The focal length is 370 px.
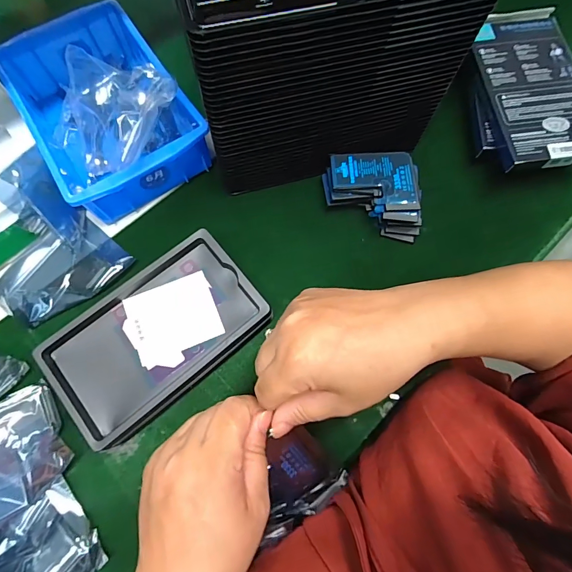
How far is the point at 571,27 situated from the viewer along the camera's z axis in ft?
1.433

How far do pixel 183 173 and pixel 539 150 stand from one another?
32.8 cm

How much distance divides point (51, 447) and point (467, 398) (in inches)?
12.82

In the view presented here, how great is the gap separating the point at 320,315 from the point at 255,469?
0.097 meters

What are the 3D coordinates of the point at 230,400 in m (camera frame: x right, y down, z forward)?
(-0.034, 0.068, 0.232)

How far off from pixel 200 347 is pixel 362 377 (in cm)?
14.5

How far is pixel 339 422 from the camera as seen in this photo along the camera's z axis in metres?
0.316

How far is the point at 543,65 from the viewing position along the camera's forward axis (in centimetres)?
35.2

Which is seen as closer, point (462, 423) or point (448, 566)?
point (448, 566)

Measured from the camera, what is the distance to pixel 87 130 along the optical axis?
0.382 m

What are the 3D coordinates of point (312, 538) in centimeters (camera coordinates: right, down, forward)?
(1.7, 16.0, 25.0)

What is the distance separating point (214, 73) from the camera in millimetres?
233

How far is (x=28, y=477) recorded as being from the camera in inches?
11.61

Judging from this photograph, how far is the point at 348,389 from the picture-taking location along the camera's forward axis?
0.208 m

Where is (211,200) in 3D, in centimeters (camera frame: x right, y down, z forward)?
(-7.5, -8.7, 36.8)

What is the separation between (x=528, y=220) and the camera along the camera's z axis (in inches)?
14.07

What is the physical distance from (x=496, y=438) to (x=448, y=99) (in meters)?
0.335

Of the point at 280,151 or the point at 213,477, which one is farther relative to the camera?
the point at 280,151

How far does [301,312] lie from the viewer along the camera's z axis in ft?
0.720

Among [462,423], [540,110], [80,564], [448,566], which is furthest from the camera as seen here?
[540,110]

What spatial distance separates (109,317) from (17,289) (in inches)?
4.33

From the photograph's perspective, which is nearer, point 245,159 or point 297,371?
point 297,371

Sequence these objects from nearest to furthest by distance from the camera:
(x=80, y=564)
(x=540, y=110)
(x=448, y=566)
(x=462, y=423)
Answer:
(x=448, y=566) → (x=462, y=423) → (x=80, y=564) → (x=540, y=110)
